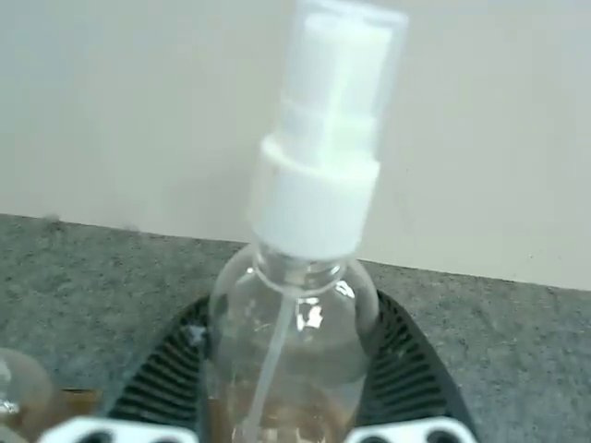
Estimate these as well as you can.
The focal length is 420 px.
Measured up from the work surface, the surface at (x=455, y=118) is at 10.9 cm.
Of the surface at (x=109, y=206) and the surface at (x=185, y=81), the surface at (x=185, y=81) is higher.
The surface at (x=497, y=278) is 0.0 cm above the work surface.
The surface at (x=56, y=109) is 8.7 cm above the work surface.
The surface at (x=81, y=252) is 0.0 cm above the work surface.
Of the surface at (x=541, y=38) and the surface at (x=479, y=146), the surface at (x=541, y=38) is higher.
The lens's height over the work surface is 19.7 cm.
